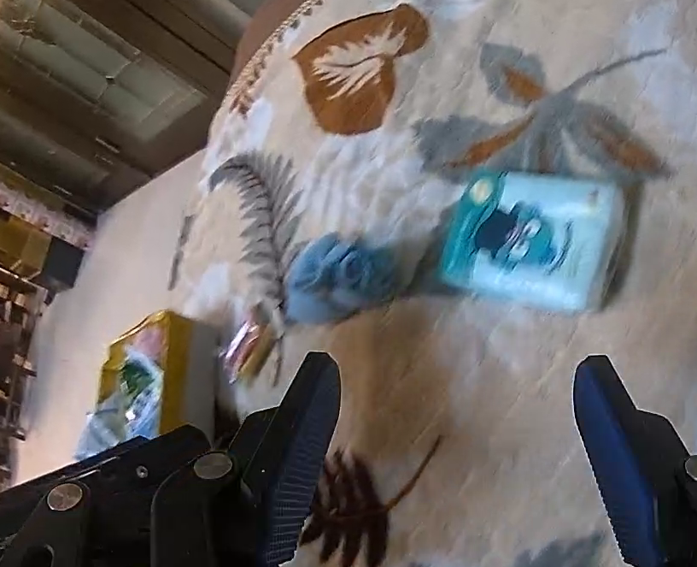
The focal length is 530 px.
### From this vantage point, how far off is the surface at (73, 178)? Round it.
230 cm

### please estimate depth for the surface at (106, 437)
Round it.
37 cm

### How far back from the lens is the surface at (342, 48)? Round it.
38 cm

